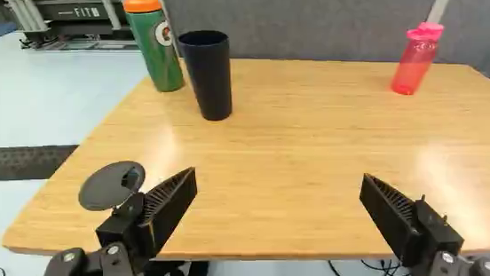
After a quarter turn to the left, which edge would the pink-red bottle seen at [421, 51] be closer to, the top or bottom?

top

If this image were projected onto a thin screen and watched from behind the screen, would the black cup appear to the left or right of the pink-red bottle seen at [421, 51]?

right

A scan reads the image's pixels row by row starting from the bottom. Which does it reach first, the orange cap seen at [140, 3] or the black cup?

the black cup

